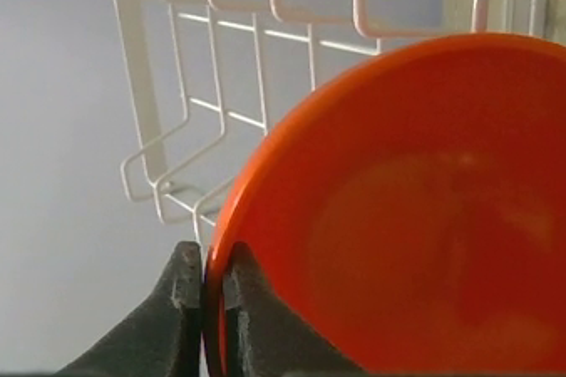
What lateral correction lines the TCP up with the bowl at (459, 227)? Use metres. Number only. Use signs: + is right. 0.064
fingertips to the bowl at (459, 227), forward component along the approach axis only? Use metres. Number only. 0.017
